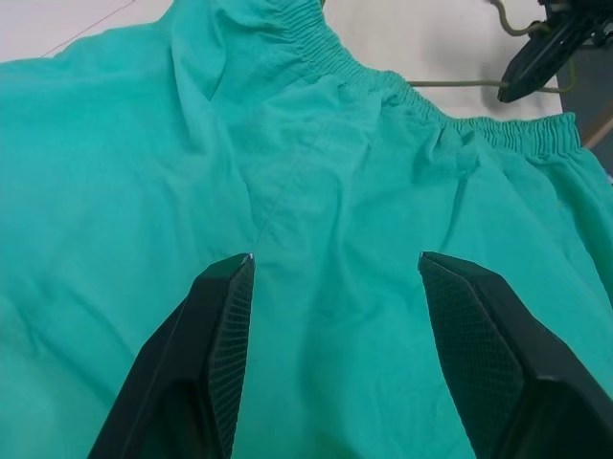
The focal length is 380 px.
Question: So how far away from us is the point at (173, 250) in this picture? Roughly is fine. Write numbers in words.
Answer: seven inches

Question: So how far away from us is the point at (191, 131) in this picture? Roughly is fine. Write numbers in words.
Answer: eight inches

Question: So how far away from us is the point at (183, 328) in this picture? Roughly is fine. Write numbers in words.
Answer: three inches

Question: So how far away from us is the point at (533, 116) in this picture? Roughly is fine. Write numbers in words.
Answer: twelve inches

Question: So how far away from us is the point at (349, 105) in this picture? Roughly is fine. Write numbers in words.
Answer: ten inches

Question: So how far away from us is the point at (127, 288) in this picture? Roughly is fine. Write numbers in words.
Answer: six inches

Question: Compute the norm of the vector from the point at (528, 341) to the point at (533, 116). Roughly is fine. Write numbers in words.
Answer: twelve inches

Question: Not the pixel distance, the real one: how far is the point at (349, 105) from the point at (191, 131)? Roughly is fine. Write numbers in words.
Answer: four inches

